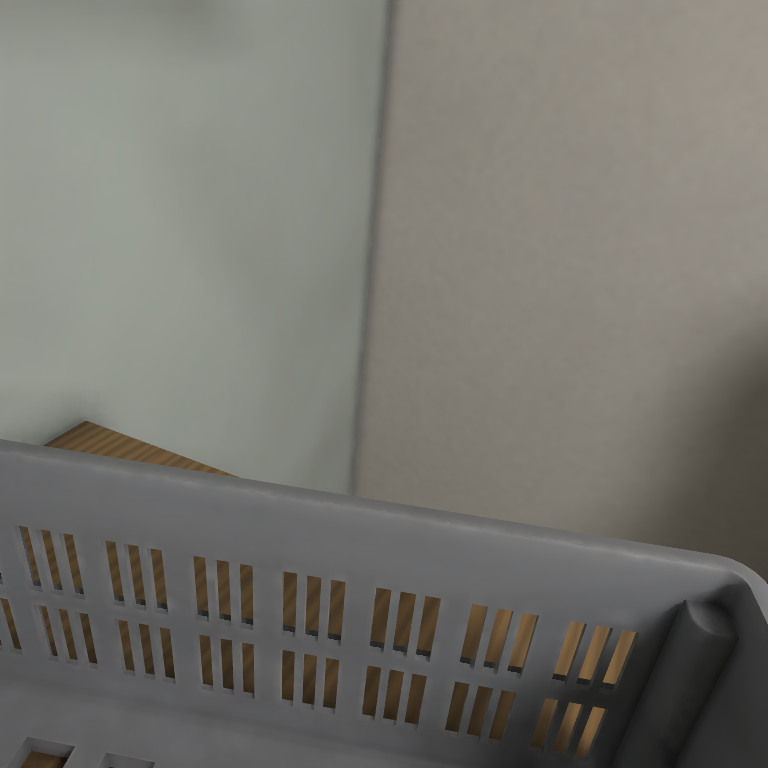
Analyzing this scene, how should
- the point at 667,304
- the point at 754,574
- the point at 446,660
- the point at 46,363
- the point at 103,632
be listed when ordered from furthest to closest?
the point at 667,304
the point at 46,363
the point at 103,632
the point at 446,660
the point at 754,574

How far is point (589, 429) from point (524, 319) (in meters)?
0.222

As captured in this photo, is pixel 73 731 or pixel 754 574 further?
pixel 73 731

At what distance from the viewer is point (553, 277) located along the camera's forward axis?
1.017 metres

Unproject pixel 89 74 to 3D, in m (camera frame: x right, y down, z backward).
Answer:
(-0.232, -0.244, -0.508)

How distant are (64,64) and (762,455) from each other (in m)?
1.036

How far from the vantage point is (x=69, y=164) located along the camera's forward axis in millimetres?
514

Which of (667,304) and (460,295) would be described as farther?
(460,295)

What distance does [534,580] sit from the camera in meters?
0.269

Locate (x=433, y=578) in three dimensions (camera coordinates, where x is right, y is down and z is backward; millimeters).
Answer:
(21, 83, -277)

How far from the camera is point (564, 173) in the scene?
94.7 cm

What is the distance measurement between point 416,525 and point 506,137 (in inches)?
32.73

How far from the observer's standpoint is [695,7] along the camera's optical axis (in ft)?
2.641

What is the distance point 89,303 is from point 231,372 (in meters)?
0.260

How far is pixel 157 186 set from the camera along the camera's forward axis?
0.609 m

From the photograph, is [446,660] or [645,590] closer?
[645,590]

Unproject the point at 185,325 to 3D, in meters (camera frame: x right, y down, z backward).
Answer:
(-0.217, -0.064, -0.705)

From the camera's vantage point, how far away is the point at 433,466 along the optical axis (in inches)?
49.93

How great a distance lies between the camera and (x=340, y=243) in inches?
39.55

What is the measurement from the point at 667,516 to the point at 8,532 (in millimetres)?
1057

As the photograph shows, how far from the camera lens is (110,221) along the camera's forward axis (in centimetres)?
56.8

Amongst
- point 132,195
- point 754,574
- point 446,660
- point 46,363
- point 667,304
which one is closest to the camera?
point 754,574

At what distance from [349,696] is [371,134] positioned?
87.0 cm
